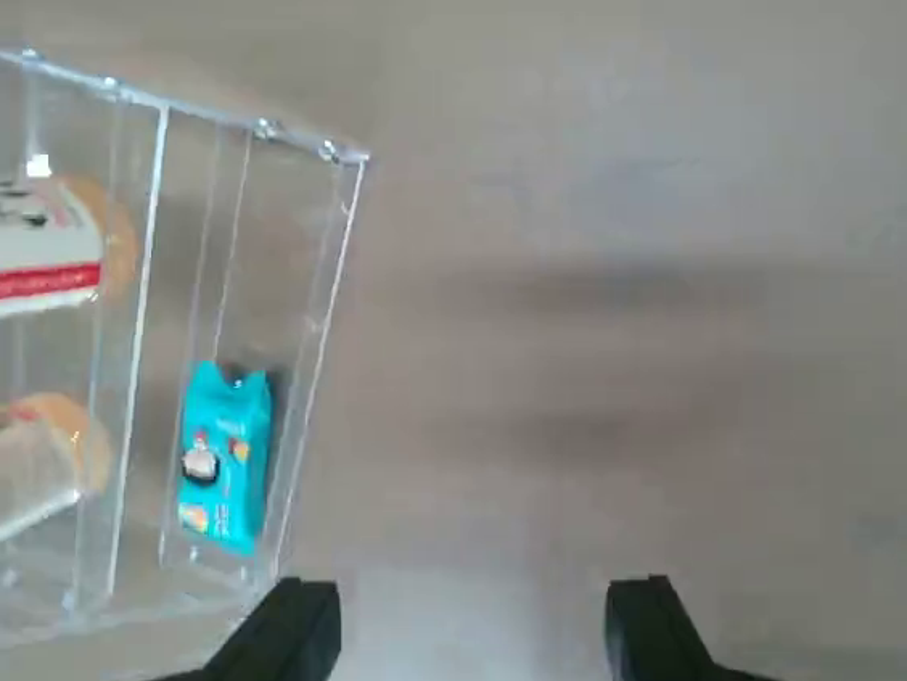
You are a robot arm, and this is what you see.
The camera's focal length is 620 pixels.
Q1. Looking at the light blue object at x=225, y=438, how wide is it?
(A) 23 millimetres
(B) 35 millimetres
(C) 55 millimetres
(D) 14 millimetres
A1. (C)

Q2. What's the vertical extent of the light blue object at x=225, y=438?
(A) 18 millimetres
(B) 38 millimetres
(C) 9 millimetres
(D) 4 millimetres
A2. (B)

